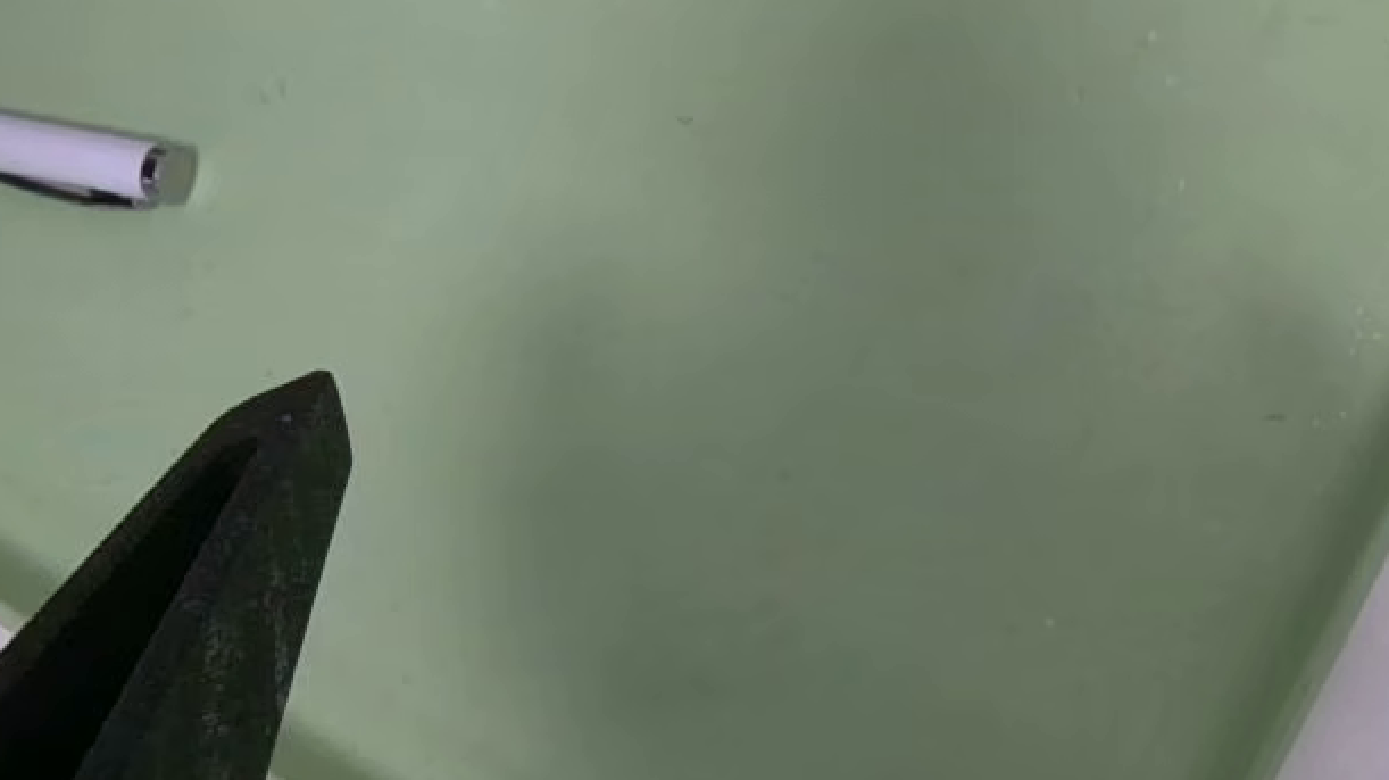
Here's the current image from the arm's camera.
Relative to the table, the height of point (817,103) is 0.0 inches.
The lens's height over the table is 7.9 inches.
